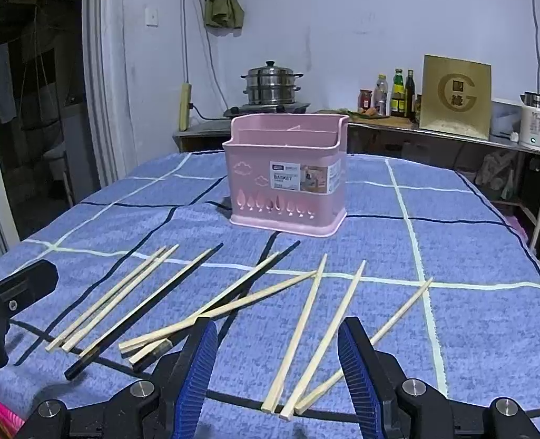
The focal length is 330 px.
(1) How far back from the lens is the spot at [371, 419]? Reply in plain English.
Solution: About 6.8 cm from the camera.
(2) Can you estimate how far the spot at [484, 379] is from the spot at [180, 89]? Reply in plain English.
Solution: The distance is about 162.9 cm.
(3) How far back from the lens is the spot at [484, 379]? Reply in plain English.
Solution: 17.3 cm.
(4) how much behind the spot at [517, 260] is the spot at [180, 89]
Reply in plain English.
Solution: It's 118.3 cm farther away.
